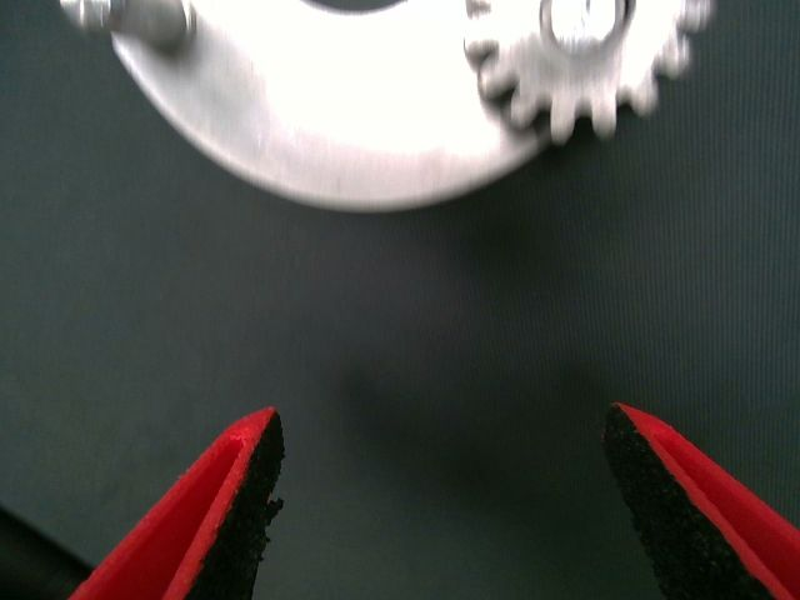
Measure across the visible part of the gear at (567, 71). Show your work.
Real size ≈ 4.3 cm
Endpoints: (478, 71), (681, 71)
Size in the image = 681 - 478 = 203 px
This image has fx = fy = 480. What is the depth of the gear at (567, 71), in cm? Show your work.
Distance from the camera = focal length × real size / size in the image = 480 × 4.3 / 203 = 10.2 cm
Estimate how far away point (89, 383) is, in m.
0.166
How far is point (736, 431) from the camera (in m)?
0.143
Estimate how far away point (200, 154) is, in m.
0.131
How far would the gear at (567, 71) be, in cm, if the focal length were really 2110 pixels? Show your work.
Distance from the camera = focal length × real size / size in the image = 2110 × 4.3 / 203 = 44.7 cm
